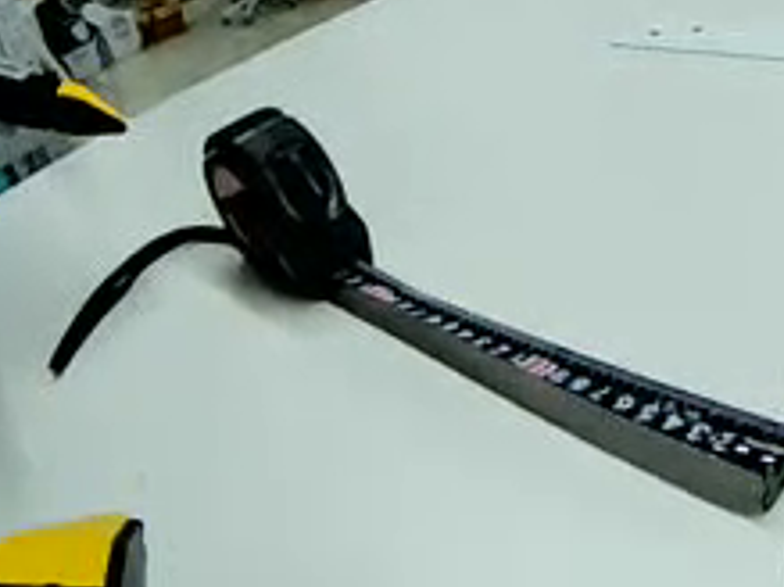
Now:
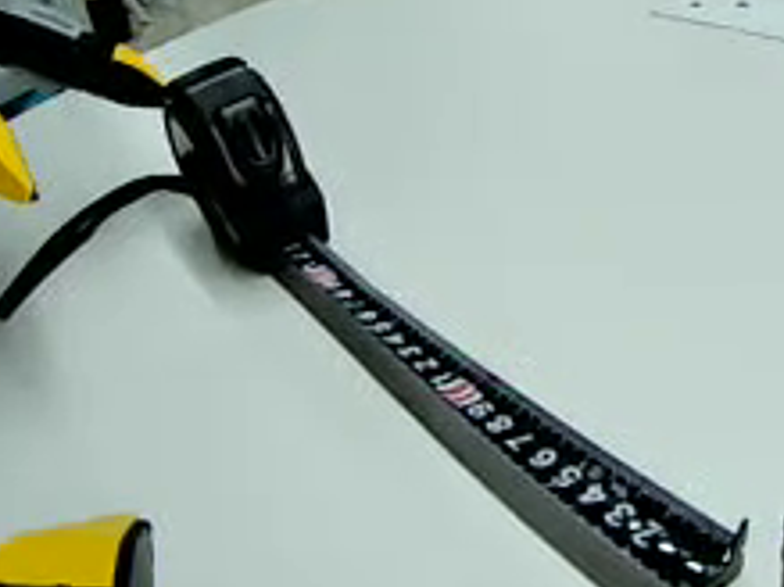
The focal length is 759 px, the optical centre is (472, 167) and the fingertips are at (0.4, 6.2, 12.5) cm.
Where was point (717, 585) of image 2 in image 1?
out of view
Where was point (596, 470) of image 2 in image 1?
[670, 404]
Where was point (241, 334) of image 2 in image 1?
[306, 356]
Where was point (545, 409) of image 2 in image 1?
[612, 365]
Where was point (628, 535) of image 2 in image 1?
[710, 445]
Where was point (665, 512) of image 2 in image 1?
[735, 424]
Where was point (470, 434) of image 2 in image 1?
[560, 396]
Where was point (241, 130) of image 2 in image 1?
[294, 170]
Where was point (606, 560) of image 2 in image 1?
[698, 469]
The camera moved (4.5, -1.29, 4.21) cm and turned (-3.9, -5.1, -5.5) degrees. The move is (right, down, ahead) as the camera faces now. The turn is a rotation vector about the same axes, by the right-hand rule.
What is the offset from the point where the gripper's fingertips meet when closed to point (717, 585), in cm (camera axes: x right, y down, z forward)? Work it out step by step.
Match in image 1: out of view, so can't triangulate
Estimated depth ≈ 15.4 cm
Right of the camera ≈ 5.8 cm
Down from the camera ≈ 9.9 cm
Offset = (right, down, depth) − fingertips = (5.8, 9.9, 15.4) − (0.4, 6.2, 12.5) = (5.4, 3.7, 2.9) cm
Between the fingers? no
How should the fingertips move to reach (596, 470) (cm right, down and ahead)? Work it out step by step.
Match in image 1: (670, 404)
Lens distortion: large, but it mostly cancels out here
Without the rotation = (670, 404) rotated by (3.9, 5.1, 5.5) degrees = (718, 375)
Parallax in x = 718 − 596 = 122 px
Pixels from centre = 718 − 472 = 246 px
Depth = (focal length × move right − pixels from centre × move ahead) ÷ parallax = (759 × 4.5 − 246 × 4.21) ÷ 122 = (3415.5 − 1035.66) ÷ 122 = 2379.84 ÷ 122 = 19.5 cm
Right of the camera ≈ 3.4 cm
Down from the camera ≈ 8.3 cm
Offset = (right, down, depth) − fingertips = (3.4, 8.3, 19.5) − (0.4, 6.2, 12.5) = (3.0, 2.1, 7.0) cm
Between the fingers? no
